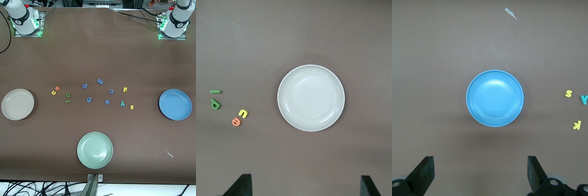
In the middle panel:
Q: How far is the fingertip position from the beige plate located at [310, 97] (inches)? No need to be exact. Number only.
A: 16
